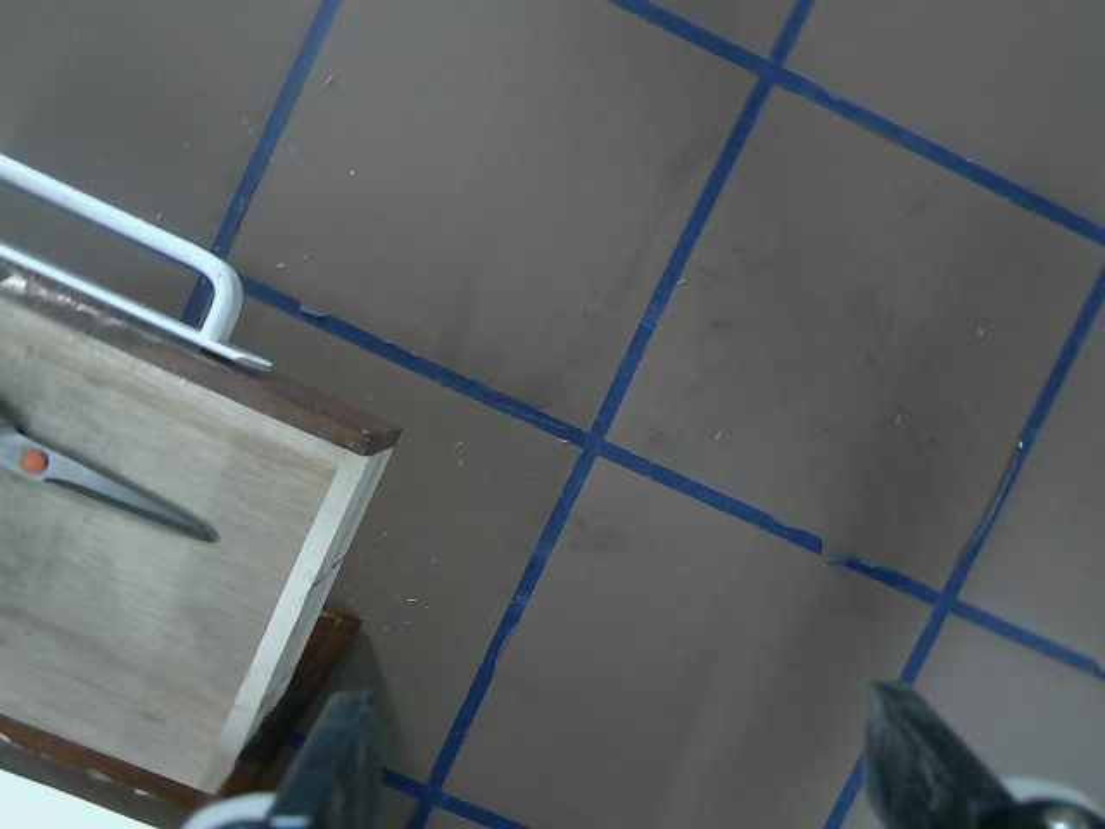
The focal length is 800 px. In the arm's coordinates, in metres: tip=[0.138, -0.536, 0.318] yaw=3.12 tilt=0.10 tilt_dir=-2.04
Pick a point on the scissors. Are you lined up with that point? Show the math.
Scissors: pixel (28, 458)
Where the gripper would land: (559, 505)
Gap right in the picture ~ -0.229 m
Gap up in the picture ~ 0.042 m
Picture right, in the arm's axes = (cos(yaw), sin(yaw)) = (cos(3.12), sin(3.12)) = (-1.000, 0.022)
Picture up, in the arm's axes = (-sin(yaw), cos(yaw)) = (-0.022, -1.000)
Move = gap right * picture right + gap up * picture up = -0.229 * (-1.000, 0.022) + 0.042 * (-0.022, -1.000) = (0.228, -0.047) m
New position = tip + move = (0.138, -0.536) + (0.228, -0.047) = (0.366, -0.583) m
Distance to move = sqrt(0.228**2 + (-0.047)**2) = 0.233 m
Lined up (within 0.02 m)? 0.233 >= 0.02, so no
